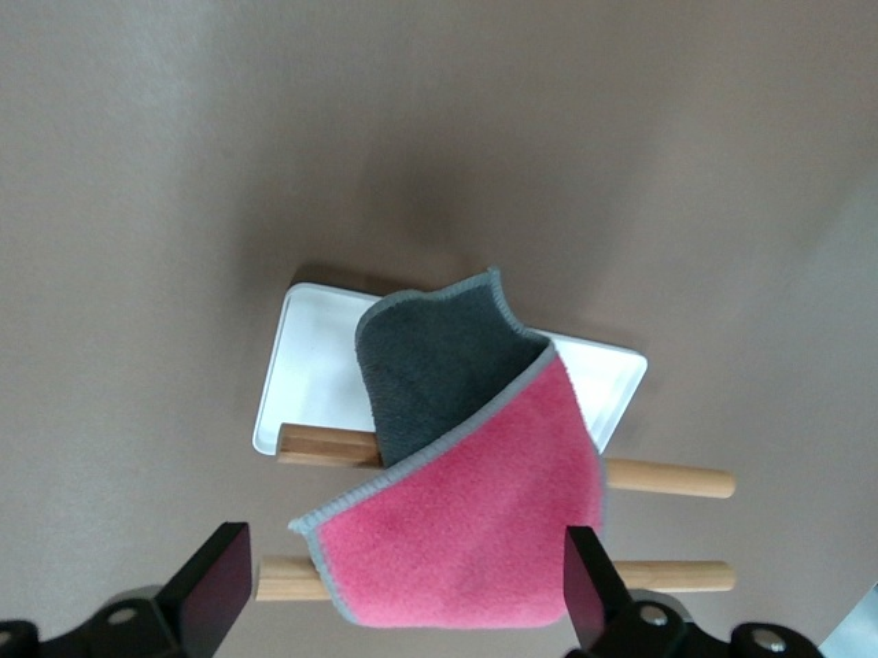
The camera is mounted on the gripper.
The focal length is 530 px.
Operator: Fingertips to the cloth at [467, 528], what's the distance?
Robot: About 4.5 centimeters from the cloth at [467, 528].
